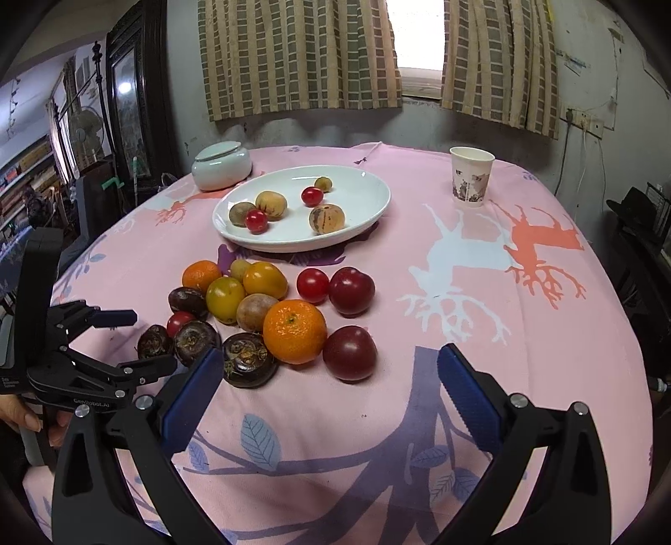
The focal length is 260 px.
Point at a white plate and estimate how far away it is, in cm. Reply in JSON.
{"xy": [362, 195], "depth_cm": 38.5}
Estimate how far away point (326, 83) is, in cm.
72.5
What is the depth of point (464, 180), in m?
0.33
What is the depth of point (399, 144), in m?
0.95
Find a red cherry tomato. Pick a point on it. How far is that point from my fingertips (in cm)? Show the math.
Where the fingertips would meet: at (334, 345), depth ≈ 12.9 cm
Red cherry tomato: at (313, 281), depth ≈ 23.2 cm
Forward = object depth - fingertip depth = 23.2 - 12.9 = 10.3 cm
Right of the fingertips ≈ -1.8 cm
Down from the fingertips ≈ -3.0 cm
Straight-line distance = sqrt(forward^2 + right^2 + down^2) = sqrt(10.3^2 + (-1.8)^2 + (-3.0)^2) = 10.9 cm
